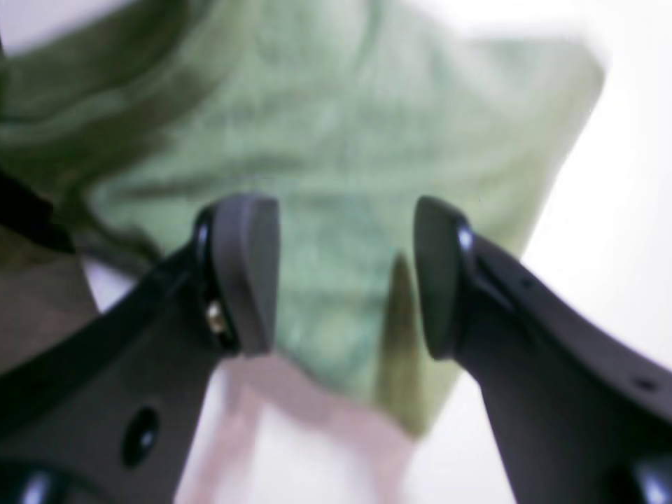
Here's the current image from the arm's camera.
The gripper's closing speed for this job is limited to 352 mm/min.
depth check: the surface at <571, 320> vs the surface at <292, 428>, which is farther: The more distant is the surface at <292, 428>.
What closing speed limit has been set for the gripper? 352 mm/min
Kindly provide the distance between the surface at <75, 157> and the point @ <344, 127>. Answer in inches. That's roughly 5.1 inches.
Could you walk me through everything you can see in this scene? A crumpled, muted green piece of fabric lies on a pale, whitish surface, with soft shadows around it. Two dark gripper fingers reach in from the bottom left and bottom right, and there is a dark, brownish area at the left edge. The whole view is rather blurry.
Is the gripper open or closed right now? It is open.
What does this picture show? It shows a blurry close-up of a dark two-fingered gripper over a wrinkled green cloth on a pale surface.
